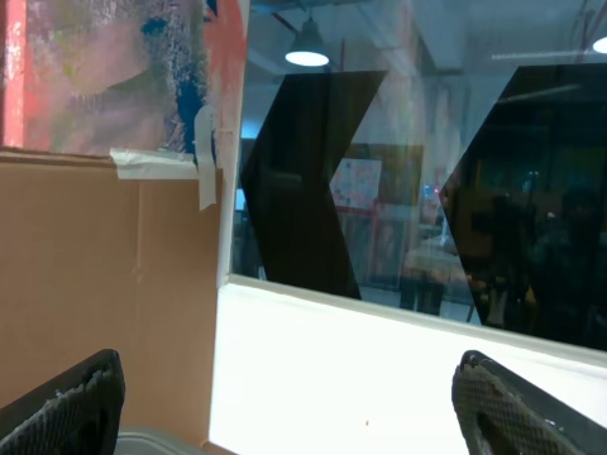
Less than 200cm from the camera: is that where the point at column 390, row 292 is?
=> yep
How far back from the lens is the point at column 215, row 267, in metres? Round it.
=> 0.85m
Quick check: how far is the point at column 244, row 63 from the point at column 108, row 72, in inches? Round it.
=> 13in
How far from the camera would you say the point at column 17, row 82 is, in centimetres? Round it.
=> 47cm
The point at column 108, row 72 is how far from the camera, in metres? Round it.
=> 0.57m
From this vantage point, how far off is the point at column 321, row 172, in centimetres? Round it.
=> 80cm
